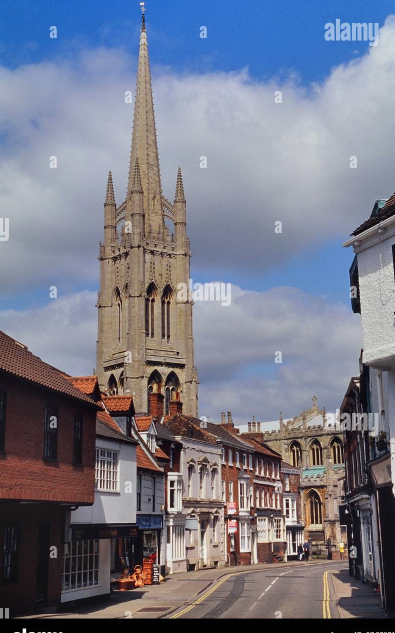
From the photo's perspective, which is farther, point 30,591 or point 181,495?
point 181,495

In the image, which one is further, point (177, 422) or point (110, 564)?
point (177, 422)

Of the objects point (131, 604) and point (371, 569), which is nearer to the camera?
point (131, 604)

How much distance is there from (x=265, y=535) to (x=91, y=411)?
42.8 m

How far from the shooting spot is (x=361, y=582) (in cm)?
3691

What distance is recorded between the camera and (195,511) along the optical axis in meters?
50.1

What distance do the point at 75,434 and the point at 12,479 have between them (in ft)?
15.8

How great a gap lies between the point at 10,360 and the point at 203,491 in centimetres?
3192

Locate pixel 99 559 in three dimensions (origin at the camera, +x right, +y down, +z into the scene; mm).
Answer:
(-3796, 9380, 29600)

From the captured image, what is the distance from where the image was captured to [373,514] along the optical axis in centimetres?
3093

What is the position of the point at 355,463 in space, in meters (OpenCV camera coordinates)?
(8.55, 7.98, 41.41)

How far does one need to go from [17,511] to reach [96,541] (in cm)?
706

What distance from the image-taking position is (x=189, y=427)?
174 ft

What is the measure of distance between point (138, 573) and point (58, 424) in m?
14.0

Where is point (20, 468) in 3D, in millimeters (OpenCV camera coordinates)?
(-5129, 4406, 22186)

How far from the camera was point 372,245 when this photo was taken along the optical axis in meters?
20.2

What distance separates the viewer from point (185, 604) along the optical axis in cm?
2778

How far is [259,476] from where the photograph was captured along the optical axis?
66.5 m

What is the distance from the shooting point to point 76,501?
2548 centimetres
